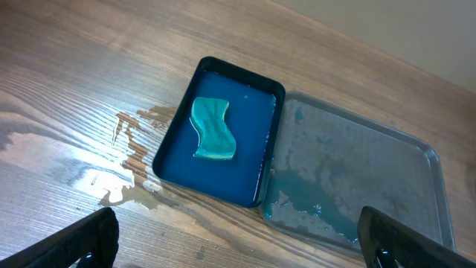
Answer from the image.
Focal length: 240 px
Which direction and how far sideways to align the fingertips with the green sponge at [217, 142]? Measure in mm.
36 millimeters left
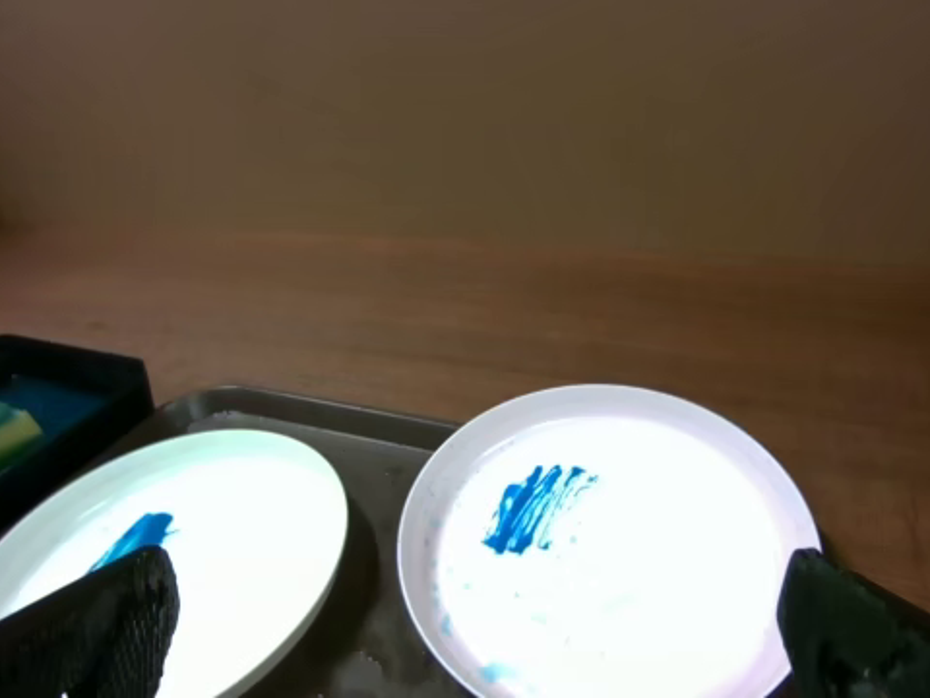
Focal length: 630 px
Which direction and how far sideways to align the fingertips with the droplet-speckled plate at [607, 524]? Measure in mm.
61 millimeters right
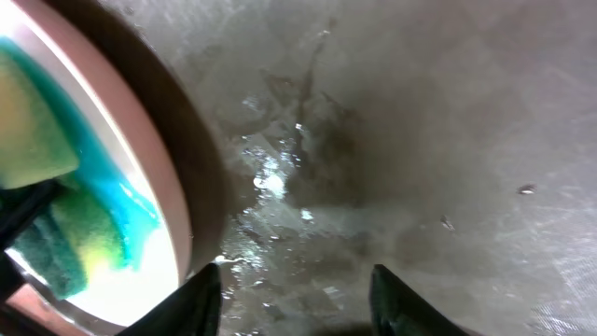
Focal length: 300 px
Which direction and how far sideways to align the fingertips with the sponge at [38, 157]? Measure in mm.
104 millimeters left
